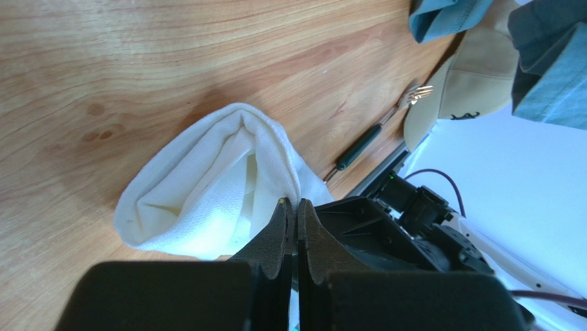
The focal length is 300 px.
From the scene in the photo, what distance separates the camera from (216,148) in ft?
0.48

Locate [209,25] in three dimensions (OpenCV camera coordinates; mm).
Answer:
(-36, -57, 119)

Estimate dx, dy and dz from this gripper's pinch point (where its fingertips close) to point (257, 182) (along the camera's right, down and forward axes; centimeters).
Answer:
(-2.0, -1.1, 0.4)

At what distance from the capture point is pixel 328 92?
0.755 feet

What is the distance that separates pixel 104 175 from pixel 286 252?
3.38 inches

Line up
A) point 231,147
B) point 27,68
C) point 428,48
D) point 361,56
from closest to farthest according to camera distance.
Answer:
point 27,68
point 231,147
point 361,56
point 428,48

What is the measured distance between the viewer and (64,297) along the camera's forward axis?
139mm

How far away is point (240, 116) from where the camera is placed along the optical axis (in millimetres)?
150

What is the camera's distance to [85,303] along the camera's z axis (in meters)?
0.03

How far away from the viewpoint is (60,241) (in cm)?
12.1

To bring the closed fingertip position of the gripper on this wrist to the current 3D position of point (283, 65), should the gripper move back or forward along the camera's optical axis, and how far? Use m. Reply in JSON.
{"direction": "forward", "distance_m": 0.020}

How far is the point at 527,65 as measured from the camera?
0.25 metres

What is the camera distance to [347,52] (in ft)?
0.71

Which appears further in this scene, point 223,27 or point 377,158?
point 377,158

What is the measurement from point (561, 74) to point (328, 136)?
177mm

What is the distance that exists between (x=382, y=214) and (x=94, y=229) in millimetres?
178

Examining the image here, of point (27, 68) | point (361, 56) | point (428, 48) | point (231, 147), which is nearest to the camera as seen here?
point (27, 68)

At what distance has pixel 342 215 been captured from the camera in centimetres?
21.6

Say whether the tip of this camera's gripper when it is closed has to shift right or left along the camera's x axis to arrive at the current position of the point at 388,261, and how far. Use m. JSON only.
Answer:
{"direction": "right", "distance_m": 0.058}

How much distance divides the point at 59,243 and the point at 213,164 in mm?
70

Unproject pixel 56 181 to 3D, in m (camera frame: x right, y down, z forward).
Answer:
(-0.087, 0.005, 0.106)

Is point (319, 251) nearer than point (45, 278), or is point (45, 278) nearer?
point (319, 251)

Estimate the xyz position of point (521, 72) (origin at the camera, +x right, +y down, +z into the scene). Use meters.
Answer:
(0.208, -0.089, 0.275)

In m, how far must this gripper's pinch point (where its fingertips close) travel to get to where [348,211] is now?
0.08

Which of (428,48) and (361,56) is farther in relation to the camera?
(428,48)

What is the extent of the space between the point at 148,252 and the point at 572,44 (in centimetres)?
30.0

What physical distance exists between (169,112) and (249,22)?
0.05 meters
